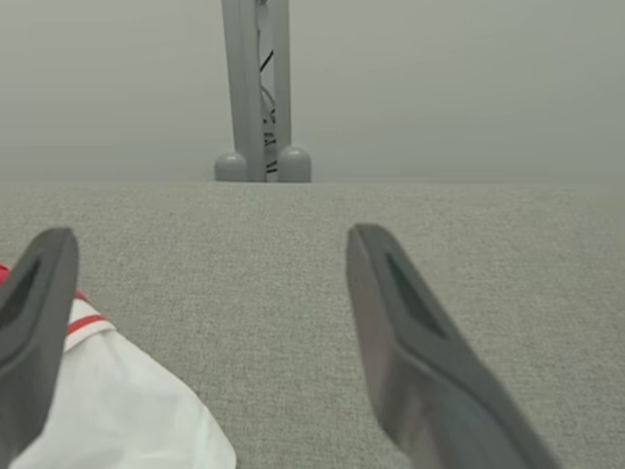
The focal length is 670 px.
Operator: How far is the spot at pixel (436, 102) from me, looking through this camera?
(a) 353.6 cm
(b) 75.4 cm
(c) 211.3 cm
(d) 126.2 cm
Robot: b
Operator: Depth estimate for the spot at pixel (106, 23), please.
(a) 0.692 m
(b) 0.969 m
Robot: a
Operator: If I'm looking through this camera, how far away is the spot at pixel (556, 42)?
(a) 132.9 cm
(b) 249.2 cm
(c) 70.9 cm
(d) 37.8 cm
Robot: c
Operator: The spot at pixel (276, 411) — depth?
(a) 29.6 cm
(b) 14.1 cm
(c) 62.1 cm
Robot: a
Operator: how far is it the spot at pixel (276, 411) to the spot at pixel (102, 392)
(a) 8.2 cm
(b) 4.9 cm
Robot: a
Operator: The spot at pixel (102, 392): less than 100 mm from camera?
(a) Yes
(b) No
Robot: b
